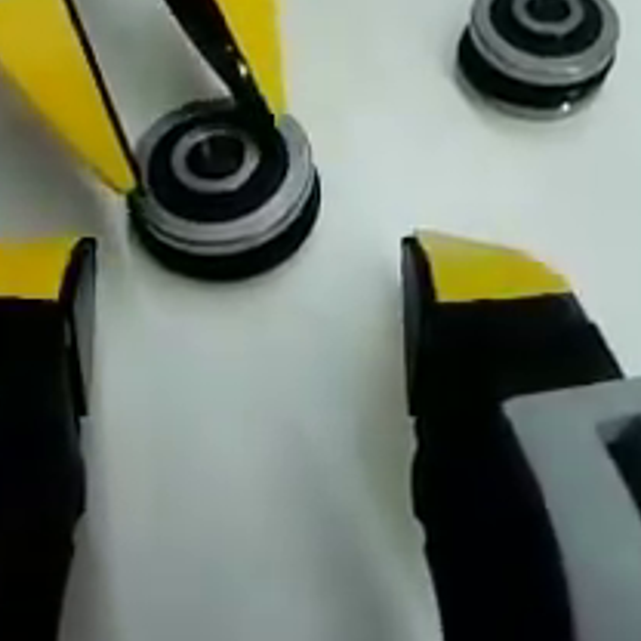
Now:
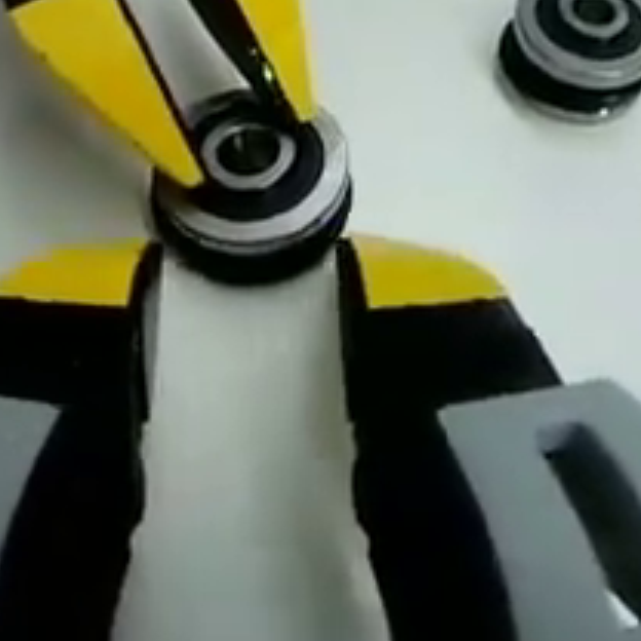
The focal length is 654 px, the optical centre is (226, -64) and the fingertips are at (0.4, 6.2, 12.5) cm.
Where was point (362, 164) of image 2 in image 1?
[325, 164]
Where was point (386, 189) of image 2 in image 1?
[349, 187]
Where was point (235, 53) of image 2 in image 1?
[212, 55]
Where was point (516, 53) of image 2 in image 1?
[472, 53]
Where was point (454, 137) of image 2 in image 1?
[412, 134]
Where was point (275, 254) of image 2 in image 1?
[241, 253]
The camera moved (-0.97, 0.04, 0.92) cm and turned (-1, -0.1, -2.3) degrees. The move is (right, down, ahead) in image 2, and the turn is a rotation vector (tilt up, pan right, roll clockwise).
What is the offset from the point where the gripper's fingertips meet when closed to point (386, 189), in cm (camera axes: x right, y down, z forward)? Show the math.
In image 1: (349, 187)
Lens distortion: too large to triangulate
Depth by eye ≈ 14.1 cm
Right of the camera ≈ 3.7 cm
Down from the camera ≈ 5.9 cm
Offset = (right, down, depth) - fingertips = (3.7, 5.9, 14.1) - (0.4, 6.2, 12.5) = (3.3, -0.3, 1.6) cm
Would closing now pinch that exact spot? no
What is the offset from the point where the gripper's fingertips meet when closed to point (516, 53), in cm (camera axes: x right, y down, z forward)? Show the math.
In image 1: (472, 53)
Lens distortion: too large to triangulate
Depth by eye ≈ 15.7 cm
Right of the camera ≈ 7.5 cm
Down from the camera ≈ 3.1 cm
Offset = (right, down, depth) - fingertips = (7.5, 3.1, 15.7) - (0.4, 6.2, 12.5) = (7.1, -3.1, 3.2) cm
Would closing now pinch that exact spot? no
